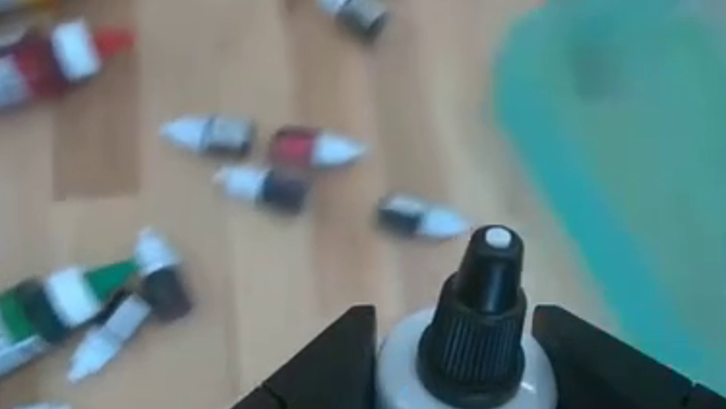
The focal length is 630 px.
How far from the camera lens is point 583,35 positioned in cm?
38.6

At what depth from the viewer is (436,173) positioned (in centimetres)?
37.0

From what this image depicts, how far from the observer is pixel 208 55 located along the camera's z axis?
382 mm

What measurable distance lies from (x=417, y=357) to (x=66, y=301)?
0.850 ft

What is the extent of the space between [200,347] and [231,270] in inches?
1.70

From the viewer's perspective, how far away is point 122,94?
0.369 meters

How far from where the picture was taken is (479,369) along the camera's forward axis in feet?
0.273

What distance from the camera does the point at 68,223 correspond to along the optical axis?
34.3 centimetres

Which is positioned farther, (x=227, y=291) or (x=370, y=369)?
(x=227, y=291)

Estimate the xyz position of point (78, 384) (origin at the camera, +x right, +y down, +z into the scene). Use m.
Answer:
(-0.142, 0.090, 0.318)

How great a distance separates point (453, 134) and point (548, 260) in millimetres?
93

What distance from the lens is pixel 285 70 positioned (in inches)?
15.09

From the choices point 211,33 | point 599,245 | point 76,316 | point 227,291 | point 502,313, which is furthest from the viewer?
point 211,33

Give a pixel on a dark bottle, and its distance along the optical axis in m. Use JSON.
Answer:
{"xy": [455, 402], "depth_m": 0.084}

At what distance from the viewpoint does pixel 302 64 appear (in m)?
0.385

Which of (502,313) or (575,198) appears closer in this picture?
(502,313)

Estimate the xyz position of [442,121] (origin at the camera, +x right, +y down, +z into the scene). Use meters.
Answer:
(0.048, -0.050, 0.381)

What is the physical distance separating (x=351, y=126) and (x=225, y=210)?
3.45 inches
